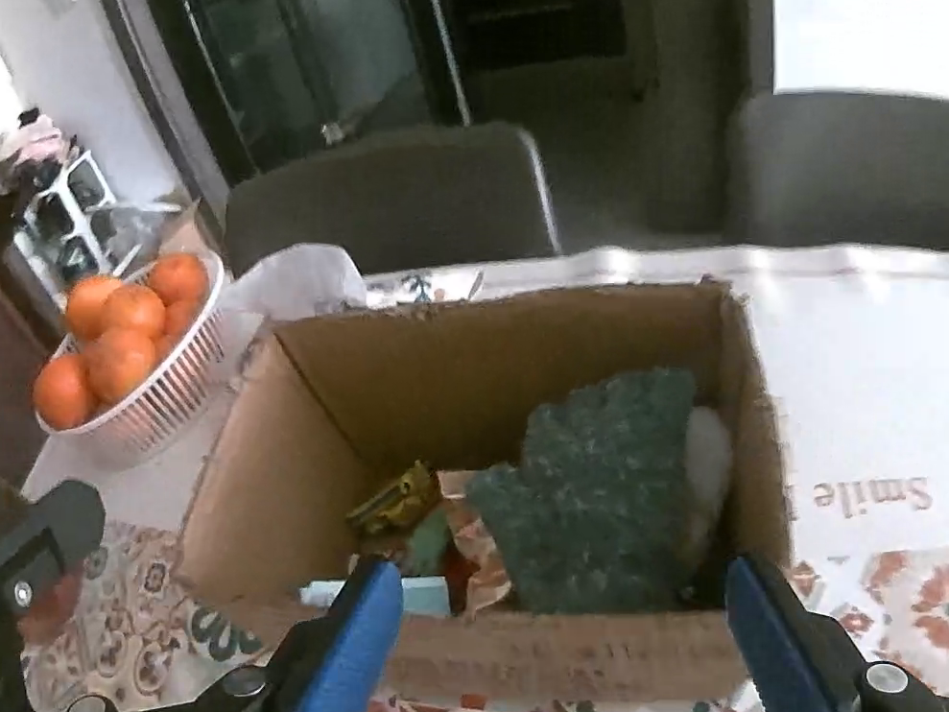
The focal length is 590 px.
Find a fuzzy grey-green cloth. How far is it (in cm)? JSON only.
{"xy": [587, 527], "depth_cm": 23.9}
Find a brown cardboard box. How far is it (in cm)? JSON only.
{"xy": [347, 397], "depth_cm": 32.4}
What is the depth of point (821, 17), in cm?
94.2
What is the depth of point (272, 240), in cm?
56.4
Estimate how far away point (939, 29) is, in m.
0.893
